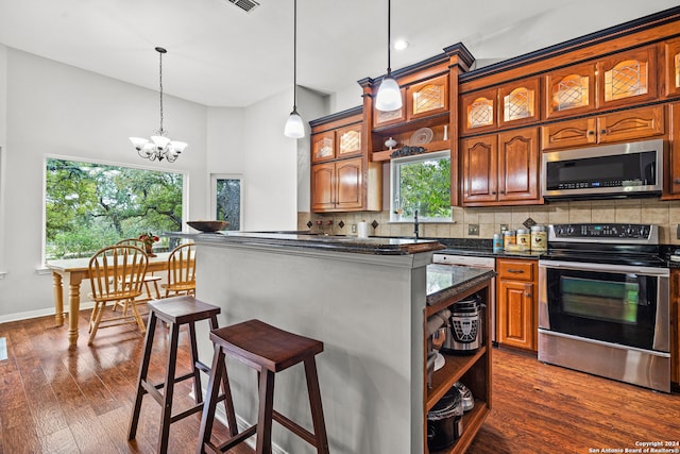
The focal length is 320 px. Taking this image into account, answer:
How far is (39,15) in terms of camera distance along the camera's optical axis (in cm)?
311

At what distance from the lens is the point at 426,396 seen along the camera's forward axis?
112cm

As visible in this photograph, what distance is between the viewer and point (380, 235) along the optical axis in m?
4.41

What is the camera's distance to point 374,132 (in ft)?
13.5

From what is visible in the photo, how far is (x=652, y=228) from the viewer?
254cm

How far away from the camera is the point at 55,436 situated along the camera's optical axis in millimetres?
1704

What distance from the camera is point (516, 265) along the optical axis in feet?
8.99

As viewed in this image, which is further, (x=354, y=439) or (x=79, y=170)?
(x=79, y=170)

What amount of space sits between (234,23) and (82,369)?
11.2ft

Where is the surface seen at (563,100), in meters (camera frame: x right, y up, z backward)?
(1.92, 1.09, -2.72)

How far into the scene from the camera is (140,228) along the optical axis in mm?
4812

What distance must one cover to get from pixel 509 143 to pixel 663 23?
1.23 metres

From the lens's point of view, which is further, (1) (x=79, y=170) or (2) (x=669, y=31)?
(1) (x=79, y=170)

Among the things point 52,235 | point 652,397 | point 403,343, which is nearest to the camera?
point 403,343

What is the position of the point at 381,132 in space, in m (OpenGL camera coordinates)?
(0.55, 1.23, -4.12)

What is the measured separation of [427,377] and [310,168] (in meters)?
4.04

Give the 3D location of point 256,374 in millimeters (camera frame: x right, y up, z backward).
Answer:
(-439, -777, -1665)

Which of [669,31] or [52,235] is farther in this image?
[52,235]

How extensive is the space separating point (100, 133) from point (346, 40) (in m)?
3.53

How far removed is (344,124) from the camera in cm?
438

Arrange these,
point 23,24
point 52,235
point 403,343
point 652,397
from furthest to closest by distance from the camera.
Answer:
1. point 52,235
2. point 23,24
3. point 652,397
4. point 403,343

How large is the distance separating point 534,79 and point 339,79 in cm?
250

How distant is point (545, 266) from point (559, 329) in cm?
50
